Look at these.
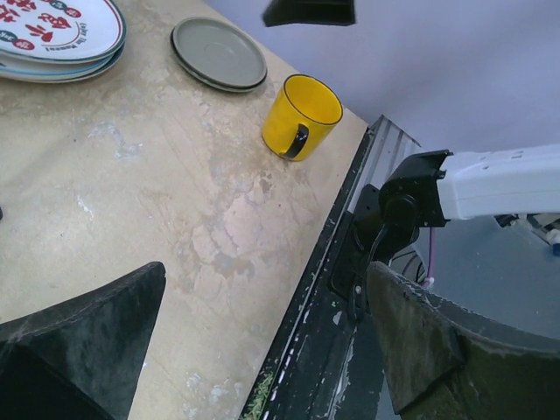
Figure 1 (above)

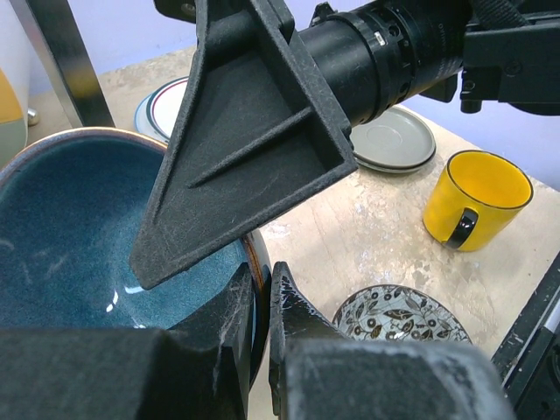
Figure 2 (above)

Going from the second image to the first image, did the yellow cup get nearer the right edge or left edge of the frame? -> Left edge
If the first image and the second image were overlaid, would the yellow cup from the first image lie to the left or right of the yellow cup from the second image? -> Left
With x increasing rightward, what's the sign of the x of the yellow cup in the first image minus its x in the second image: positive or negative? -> Negative
